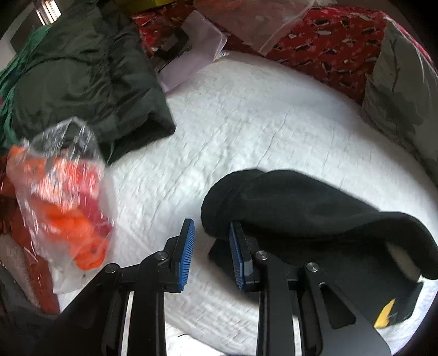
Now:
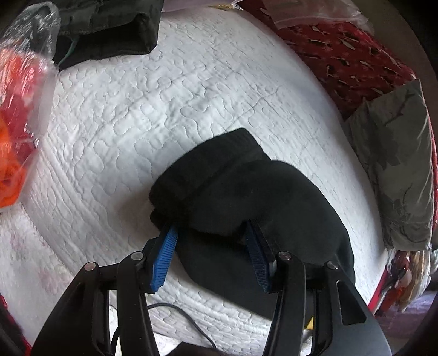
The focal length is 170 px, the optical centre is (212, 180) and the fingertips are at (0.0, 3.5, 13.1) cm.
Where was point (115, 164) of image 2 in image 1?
[176, 228]
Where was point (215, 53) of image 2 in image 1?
[223, 112]
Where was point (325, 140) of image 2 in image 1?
[345, 142]
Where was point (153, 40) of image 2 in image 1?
[172, 124]
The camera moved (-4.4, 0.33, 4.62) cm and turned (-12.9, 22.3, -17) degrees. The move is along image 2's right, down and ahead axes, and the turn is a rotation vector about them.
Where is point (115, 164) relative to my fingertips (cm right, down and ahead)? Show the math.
Match in image 1: (176, 228)
Lens distortion: too large to triangulate
Estimated depth ~ 13.8 cm
Right of the camera ~ -9.0 cm
Down from the camera ~ -1.5 cm
Offset = (right, down, depth) - fingertips = (-9.0, -1.5, 13.8) - (0.0, 3.5, 13.1) = (-9.0, -5.0, 0.7) cm
Between the fingers? no
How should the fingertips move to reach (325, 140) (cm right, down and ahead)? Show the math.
Match in image 1: (345, 142)
Lens distortion: too large to triangulate
Estimated depth ~ 24.6 cm
Right of the camera ~ 20.0 cm
Down from the camera ~ -7.2 cm
Offset = (right, down, depth) - fingertips = (20.0, -7.2, 24.6) - (0.0, 3.5, 13.1) = (20.0, -10.7, 11.5) cm
Between the fingers? no
